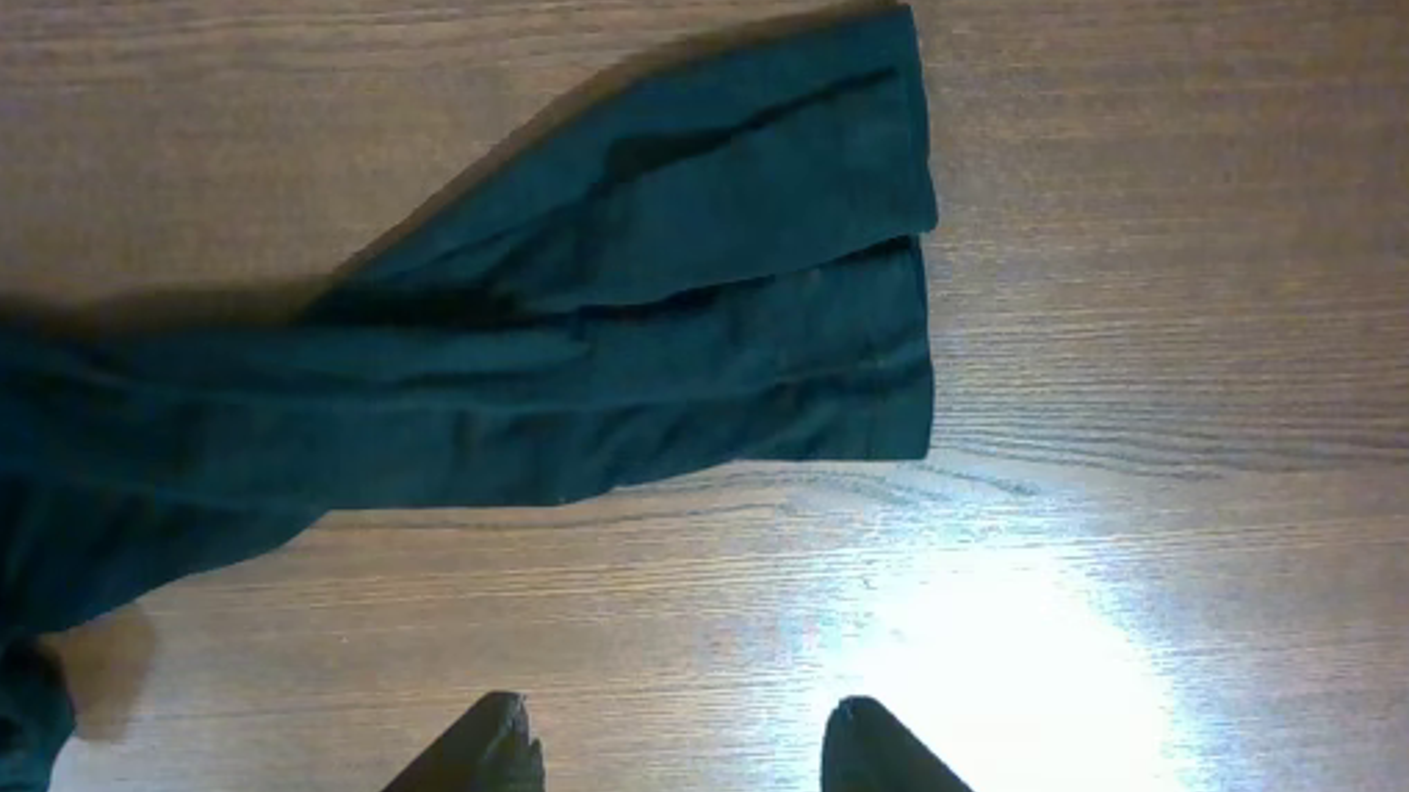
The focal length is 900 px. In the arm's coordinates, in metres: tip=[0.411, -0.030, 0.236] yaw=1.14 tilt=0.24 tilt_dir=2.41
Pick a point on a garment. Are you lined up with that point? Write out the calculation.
Garment: at (646, 319)
Going straight down, the gripper lands at: (635, 384)
Gap right in the picture ≈ 0.004 m
Gap up in the picture ≈ 0.023 m
Picture right, in the arm's axes = (cos(yaw), sin(yaw)) = (cos(1.14), sin(1.14)) = (0.418, 0.909)
Picture up, in the arm's axes = (-sin(yaw), cos(yaw)) = (-0.909, 0.418)
Move = gap right · picture right + gap up · picture up = 0.004 · (0.418, 0.909) + 0.023 · (-0.909, 0.418) = (-0.019, 0.013) m
New position = tip + move = (0.411, -0.030) + (-0.019, 0.013) = (0.392, -0.017) m
Length of the move = √((-0.019)² + 0.013²) = 0.023 m
Lined up (within 0.02 m)? 0.023 ≥ 0.02, so no
